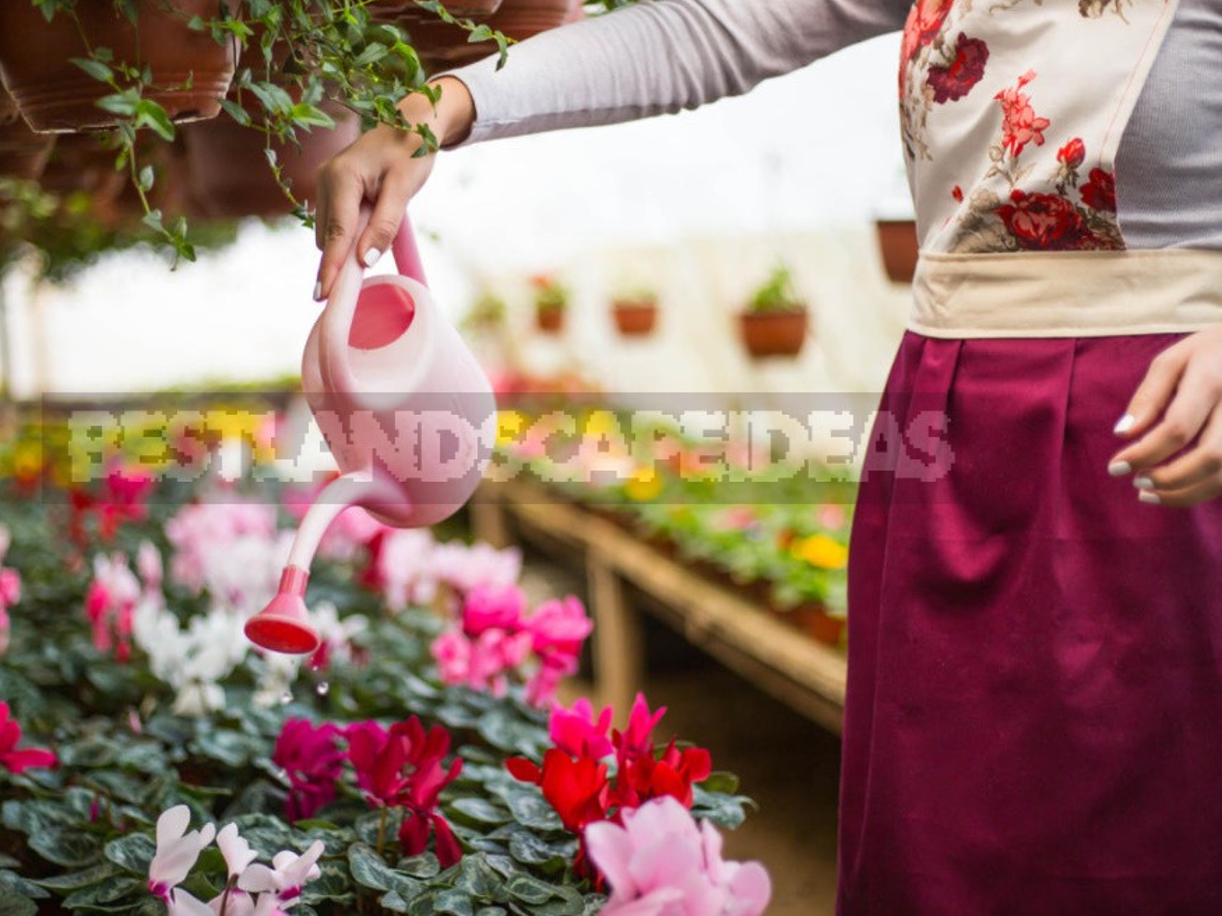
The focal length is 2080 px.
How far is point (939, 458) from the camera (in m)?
1.530
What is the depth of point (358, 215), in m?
1.429
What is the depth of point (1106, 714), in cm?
144.7
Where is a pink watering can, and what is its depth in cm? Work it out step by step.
Pixel: (384, 422)
Endpoints: (310, 651), (405, 219)
Size in the image = √((405 - 310)² + (651 - 219)²) = 442 px
True size ≈ 31.0 cm
Distance = focal length × true size / size in the image = 2080 × 31.0 / 442 = 145.9 cm
